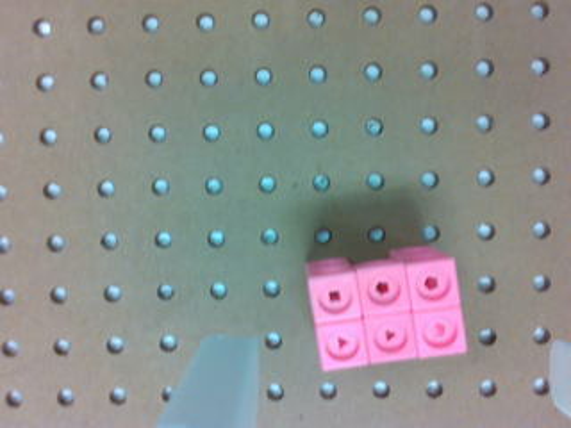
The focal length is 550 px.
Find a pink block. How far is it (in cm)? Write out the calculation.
Location: (341, 343)
Opposite edges: (338, 322), (345, 368)
Apparent size = √((345 - 338)² + (368 - 322)²) = 47 px
Physical size ≈ 1.9 cm
Distance from the camera = focal length × physical size / apparent size = 550 × 1.9 / 47 = 22.2 cm
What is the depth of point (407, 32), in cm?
25.0
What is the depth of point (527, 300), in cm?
25.8
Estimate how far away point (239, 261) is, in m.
0.259
